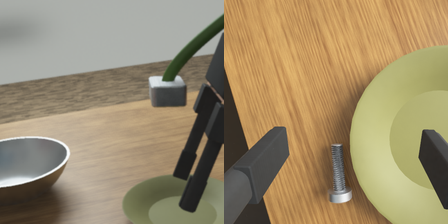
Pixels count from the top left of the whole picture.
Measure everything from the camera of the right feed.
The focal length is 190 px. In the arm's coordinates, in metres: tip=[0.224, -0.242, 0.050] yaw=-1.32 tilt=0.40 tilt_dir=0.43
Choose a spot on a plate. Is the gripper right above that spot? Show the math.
Plate: pixel (440, 103)
Going straight down, the gripper lands at: (360, 134)
Error right in the image ≈ 0.075 m
Error up in the image ≈ 0.030 m
Image right, in the arm's axes = (cos(yaw), sin(yaw)) = (cos(-1.32), sin(-1.32)) = (0.248, -0.969)
Image up, in the arm's axes = (-sin(yaw), cos(yaw)) = (0.969, 0.248)
Move = error right × image right + error up × image up = 0.075 × (0.248, -0.969) + 0.030 × (0.969, 0.248) = (0.048, -0.065) m
Target = tip + move = (0.224, -0.242) + (0.048, -0.065) = (0.272, -0.307) m
Distance to move = √(0.048² + (-0.065)²) = 0.081 m
Lined up (within 0.02 m)? 0.081 ≥ 0.02, so no
